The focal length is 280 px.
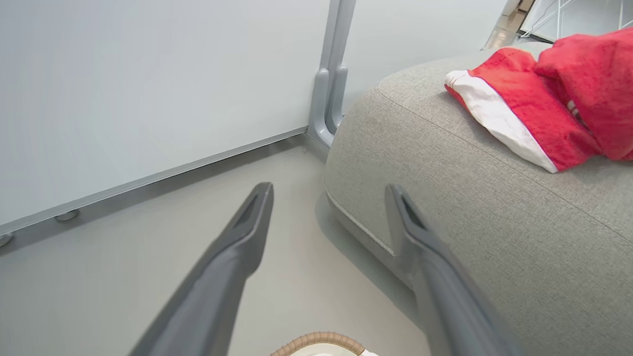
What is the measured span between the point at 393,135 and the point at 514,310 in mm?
265

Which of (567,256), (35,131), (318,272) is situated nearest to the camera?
(567,256)

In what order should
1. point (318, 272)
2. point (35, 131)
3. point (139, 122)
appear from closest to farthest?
point (35, 131) < point (139, 122) < point (318, 272)

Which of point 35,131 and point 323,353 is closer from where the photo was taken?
point 323,353

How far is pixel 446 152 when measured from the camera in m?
0.345

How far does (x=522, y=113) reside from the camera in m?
0.303

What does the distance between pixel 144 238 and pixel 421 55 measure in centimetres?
95.6

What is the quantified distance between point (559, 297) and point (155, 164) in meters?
0.637

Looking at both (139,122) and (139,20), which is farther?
(139,122)

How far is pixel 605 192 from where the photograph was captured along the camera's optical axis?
0.279 m

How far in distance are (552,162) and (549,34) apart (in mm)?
4098

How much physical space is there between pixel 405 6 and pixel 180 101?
62.8 cm

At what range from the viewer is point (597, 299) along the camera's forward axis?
0.868 ft

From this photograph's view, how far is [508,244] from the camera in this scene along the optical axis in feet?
1.014

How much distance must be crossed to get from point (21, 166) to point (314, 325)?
0.499 metres

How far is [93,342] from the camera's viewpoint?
38.1 cm

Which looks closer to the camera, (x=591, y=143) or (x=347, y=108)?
(x=591, y=143)

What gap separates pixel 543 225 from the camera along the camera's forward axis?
0.943ft

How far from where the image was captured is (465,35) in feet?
3.420

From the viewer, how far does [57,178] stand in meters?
0.421

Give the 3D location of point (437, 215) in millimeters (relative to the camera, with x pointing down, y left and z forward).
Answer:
(49, -160, 360)

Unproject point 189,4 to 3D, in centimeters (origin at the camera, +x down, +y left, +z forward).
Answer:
(-25.8, 18.8, 40.3)

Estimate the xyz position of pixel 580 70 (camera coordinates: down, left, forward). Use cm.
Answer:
(-11.2, -27.5, 27.0)
